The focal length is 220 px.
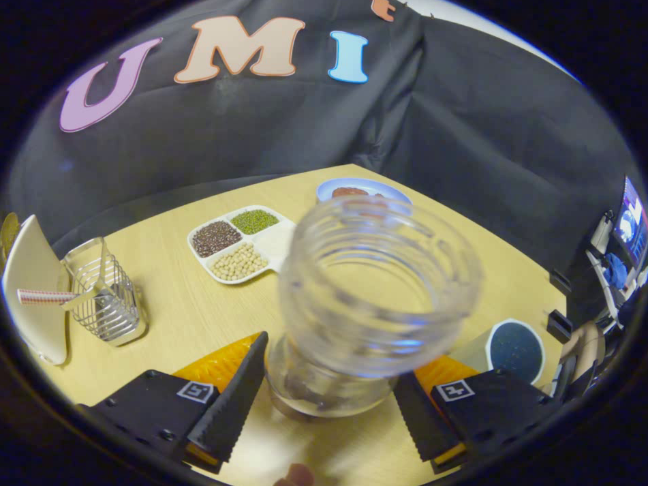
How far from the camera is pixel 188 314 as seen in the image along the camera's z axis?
0.639ft

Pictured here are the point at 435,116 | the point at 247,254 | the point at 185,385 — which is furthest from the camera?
the point at 435,116

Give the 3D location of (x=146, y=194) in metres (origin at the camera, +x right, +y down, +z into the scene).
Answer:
(-0.456, -0.148, 0.424)

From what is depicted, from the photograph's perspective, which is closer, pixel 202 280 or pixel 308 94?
pixel 202 280

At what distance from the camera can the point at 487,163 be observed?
0.72m

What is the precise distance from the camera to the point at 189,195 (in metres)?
0.51

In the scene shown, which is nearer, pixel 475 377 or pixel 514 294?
pixel 475 377

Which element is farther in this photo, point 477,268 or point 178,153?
point 178,153

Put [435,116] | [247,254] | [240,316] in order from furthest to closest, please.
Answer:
[435,116], [247,254], [240,316]

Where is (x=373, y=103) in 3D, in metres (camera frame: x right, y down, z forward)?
(0.177, -0.605, 0.671)

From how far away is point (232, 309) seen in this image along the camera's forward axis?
0.694ft

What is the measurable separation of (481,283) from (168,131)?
736 millimetres

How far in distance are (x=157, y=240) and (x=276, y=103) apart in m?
0.52

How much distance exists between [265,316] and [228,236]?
5.72 inches

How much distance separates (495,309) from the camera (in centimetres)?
23.1

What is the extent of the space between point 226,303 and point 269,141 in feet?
1.78

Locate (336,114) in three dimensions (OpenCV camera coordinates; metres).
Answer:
(0.039, -0.494, 0.632)

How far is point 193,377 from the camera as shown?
7.5 centimetres

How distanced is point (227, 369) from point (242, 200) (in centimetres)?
37.5

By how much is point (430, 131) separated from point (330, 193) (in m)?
0.78

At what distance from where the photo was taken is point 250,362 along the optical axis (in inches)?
3.96

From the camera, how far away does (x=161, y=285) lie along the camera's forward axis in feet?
0.71

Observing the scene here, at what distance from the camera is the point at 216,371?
0.277 ft
